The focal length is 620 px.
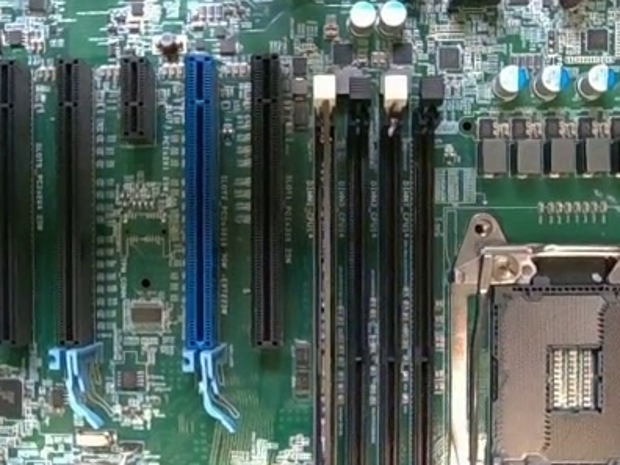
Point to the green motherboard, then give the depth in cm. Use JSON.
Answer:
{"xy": [149, 365], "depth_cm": 19.6}

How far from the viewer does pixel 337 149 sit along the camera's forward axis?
19.7 cm

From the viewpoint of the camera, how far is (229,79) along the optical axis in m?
0.201

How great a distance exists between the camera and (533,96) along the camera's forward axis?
200 mm

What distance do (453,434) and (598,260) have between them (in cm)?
7.1

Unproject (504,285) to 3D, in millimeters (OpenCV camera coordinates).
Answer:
(61, 17, 194)

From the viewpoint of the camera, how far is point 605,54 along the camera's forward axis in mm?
200

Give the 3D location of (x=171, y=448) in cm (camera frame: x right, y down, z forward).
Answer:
(-4.5, 7.0, 19.4)

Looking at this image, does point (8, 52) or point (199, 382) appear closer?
point (199, 382)

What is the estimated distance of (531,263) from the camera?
194 millimetres

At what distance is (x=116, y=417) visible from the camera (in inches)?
7.65

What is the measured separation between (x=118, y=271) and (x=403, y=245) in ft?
0.302

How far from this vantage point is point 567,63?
7.89 inches

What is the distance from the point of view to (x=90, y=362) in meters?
0.193

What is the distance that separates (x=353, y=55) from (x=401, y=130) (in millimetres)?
29

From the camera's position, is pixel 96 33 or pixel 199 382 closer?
pixel 199 382

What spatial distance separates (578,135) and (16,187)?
17.8cm
